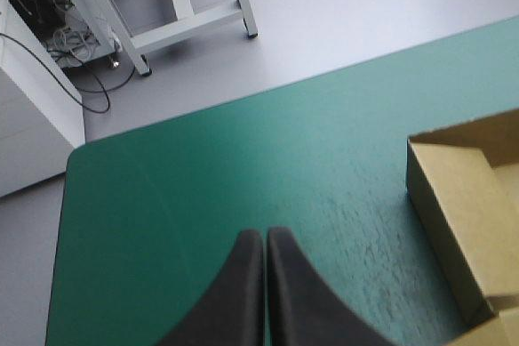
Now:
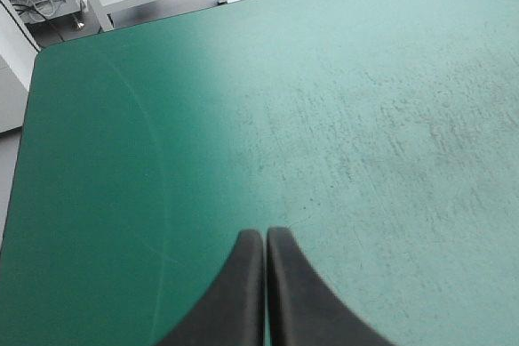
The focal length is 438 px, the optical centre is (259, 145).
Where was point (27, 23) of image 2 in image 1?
[65, 68]
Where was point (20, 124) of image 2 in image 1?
[62, 172]
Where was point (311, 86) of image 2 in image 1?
[343, 200]
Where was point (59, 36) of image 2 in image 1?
[95, 78]
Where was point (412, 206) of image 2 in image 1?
out of view
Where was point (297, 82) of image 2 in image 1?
[328, 193]
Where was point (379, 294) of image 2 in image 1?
out of view
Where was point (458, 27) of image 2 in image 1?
hidden
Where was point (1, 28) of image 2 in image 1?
[39, 84]
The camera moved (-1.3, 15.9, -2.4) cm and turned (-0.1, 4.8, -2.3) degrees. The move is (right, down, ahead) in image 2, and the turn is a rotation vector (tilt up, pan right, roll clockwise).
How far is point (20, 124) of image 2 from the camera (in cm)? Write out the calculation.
Match in image 1: (62, 172)
Lens distortion: small
With the camera's turn undone = (62, 172) rotated by (0.1, -4.8, 2.3) degrees = (15, 163)
Disparity in y = 163 − 124 = 39 px
Pixels from centre = 163 − 145 = 18 px
Depth = (focal length × move down − pixels from centre × move ahead) ÷ disparity = (438 × 15.9 − 18 × (-2.4)) ÷ 39 = (6964.2 − (-43.2)) ÷ 39 = 7007.4 ÷ 39 = 179.7 cm
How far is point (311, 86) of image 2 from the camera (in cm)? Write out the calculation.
Match in image 1: (343, 200)
Lens distortion: small
With the camera's turn undone = (343, 200) rotated by (0.1, -4.8, 2.3) degrees = (303, 201)
Disparity in y = 201 − 86 = 115 px
Pixels from centre = 201 − 145 = 56 px
Depth = (focal length × move down − pixels from centre × move ahead) ÷ disparity = (438 × 15.9 − 56 × (-2.4)) ÷ 115 = (6964.2 − (-134.4)) ÷ 115 = 7098.6 ÷ 115 = 61.7 cm
